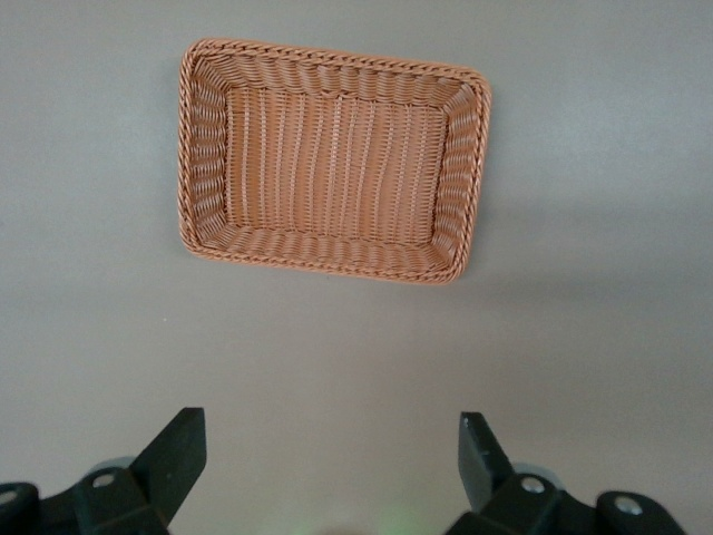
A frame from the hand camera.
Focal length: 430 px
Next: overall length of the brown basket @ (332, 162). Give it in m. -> 0.343 m
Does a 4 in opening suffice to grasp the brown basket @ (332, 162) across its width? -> nope
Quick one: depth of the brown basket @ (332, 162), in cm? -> 54.4 cm
